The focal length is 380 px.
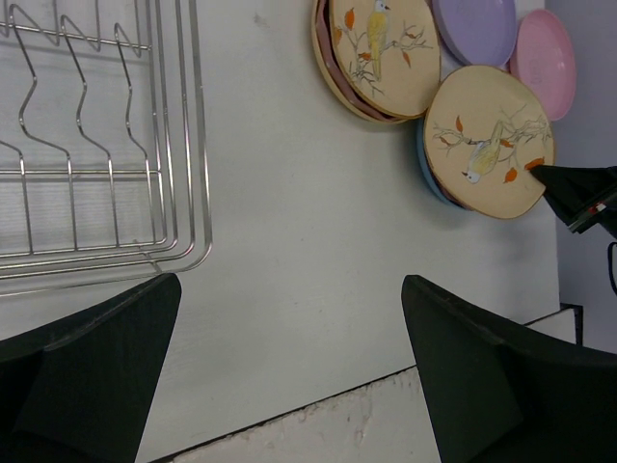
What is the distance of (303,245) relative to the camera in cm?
43.6

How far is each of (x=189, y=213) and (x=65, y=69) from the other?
158 mm

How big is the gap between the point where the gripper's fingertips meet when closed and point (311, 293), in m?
0.297

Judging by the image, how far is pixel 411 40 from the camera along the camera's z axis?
0.486 m

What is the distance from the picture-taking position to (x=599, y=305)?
2.431 feet

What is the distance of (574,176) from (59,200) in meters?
0.576

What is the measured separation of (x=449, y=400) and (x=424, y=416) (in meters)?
0.504

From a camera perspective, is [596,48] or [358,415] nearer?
[358,415]

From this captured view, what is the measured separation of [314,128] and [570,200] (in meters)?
0.332

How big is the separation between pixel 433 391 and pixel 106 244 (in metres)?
0.308

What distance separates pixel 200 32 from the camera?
37.5cm

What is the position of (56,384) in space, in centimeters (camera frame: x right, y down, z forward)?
(-5.1, 3.0, 7.6)

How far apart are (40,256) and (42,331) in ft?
0.879

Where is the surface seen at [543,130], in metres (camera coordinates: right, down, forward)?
(0.329, -0.147, 0.513)

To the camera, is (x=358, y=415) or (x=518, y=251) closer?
(x=358, y=415)

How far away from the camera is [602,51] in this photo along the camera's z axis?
2.290ft

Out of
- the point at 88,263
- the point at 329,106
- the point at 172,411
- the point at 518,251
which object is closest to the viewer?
the point at 88,263

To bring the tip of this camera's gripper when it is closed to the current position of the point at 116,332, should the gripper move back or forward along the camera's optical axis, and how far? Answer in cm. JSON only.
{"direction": "back", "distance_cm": 4.9}

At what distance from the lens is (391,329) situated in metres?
0.507

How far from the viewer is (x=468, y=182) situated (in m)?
0.478

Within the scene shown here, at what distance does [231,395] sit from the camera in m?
0.391

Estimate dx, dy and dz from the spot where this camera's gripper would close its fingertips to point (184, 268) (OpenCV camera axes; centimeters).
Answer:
(-11.1, 1.3, 21.7)

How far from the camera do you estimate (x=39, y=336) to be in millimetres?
84

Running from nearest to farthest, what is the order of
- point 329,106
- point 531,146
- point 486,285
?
point 329,106, point 531,146, point 486,285

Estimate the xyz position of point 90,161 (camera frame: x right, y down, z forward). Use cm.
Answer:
(-18.6, -6.6, 32.5)

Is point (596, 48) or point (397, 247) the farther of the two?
point (596, 48)

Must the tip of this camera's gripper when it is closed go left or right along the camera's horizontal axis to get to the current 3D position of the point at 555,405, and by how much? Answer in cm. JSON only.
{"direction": "right", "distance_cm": 4.6}
